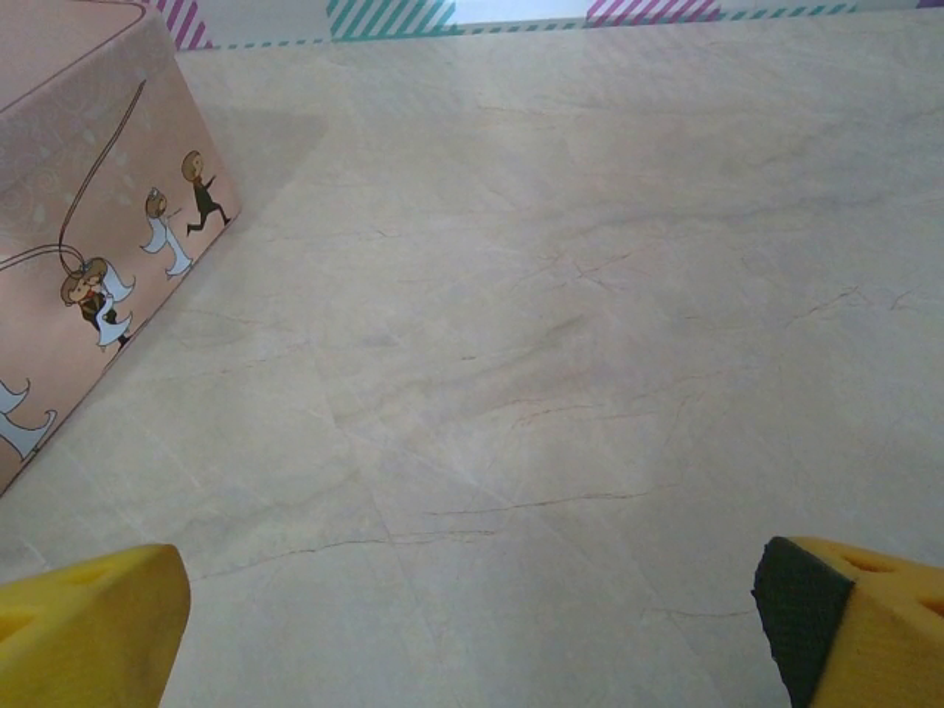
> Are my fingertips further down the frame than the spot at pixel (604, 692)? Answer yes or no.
no
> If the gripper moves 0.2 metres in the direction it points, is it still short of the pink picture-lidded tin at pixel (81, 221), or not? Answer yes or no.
no
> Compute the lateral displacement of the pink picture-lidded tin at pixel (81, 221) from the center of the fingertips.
0.128 metres left
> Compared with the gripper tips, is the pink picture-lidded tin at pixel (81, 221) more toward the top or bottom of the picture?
top
